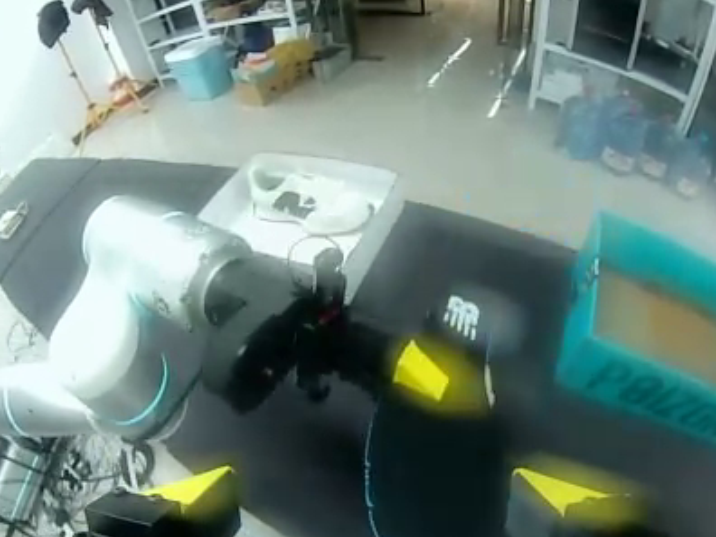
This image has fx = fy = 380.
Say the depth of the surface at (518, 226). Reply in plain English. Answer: The camera sees the surface at (518, 226) at a depth of 185.1cm.
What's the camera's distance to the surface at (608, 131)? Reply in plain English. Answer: Seen from the camera, the surface at (608, 131) lies at a depth of 193.2cm.
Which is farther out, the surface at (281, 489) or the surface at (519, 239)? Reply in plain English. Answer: Out of the surface at (281, 489) and the surface at (519, 239), the one further from the camera is the surface at (519, 239).
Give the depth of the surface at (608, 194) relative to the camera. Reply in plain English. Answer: Relative to the camera, the surface at (608, 194) sits at a depth of 196.6cm.
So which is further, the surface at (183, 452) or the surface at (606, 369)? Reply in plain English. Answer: In this photo, of the surface at (183, 452) and the surface at (606, 369), the more distant one is the surface at (183, 452).
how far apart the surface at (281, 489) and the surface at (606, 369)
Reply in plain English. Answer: Measured in 3D, the distance from the surface at (281, 489) to the surface at (606, 369) is 52.5cm.
